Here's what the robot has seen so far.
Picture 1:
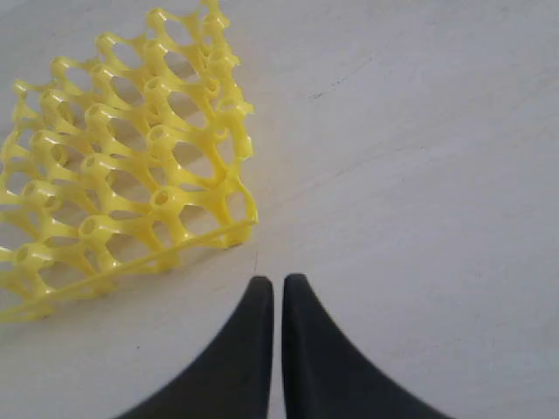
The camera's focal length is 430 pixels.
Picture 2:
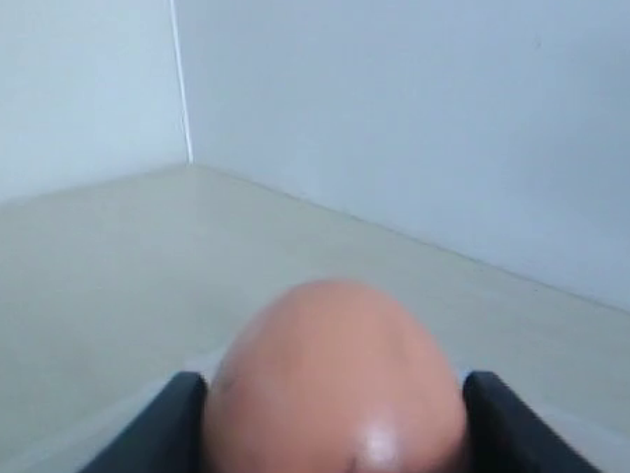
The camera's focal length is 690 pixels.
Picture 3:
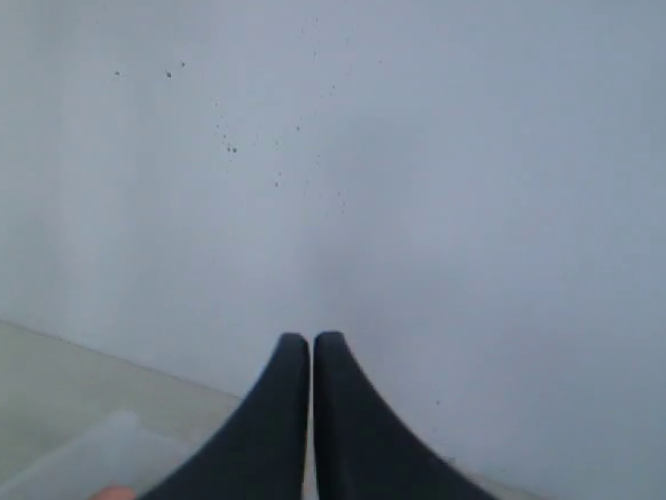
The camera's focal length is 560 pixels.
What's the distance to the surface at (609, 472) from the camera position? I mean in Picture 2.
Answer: That's 32.0cm.
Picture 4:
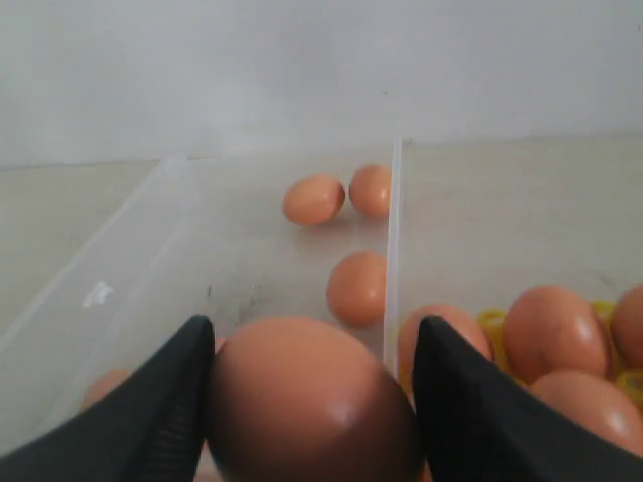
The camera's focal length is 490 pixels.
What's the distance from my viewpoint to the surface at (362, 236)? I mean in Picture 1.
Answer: Estimated at 23.9cm.
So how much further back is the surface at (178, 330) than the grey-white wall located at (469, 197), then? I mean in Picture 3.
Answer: Approximately 20.6cm.
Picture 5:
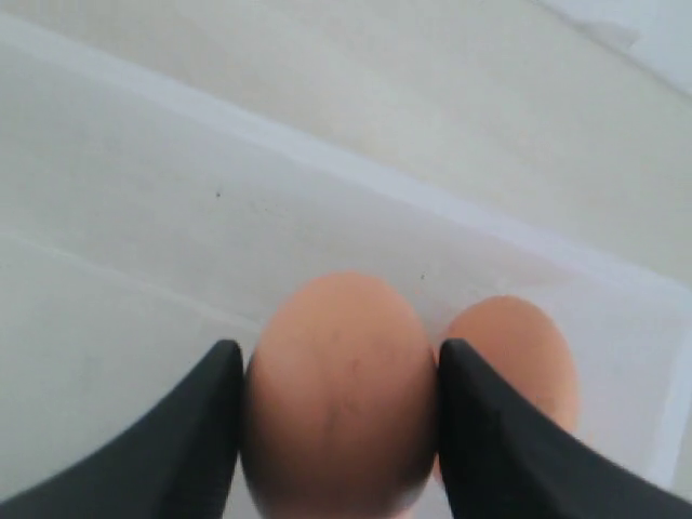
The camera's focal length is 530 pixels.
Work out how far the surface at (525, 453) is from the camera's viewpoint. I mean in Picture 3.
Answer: Around 56.8cm.
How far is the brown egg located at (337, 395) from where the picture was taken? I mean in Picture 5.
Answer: Maybe 9.1cm.
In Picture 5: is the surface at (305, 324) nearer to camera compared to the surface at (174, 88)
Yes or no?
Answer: Yes
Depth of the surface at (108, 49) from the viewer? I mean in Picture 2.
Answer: I'd estimate 74.8cm.
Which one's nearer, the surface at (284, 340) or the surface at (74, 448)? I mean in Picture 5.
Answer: Looks like the surface at (284, 340).
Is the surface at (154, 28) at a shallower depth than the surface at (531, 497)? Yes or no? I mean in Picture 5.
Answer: No
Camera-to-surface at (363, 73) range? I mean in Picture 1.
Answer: Roughly 30.1cm.
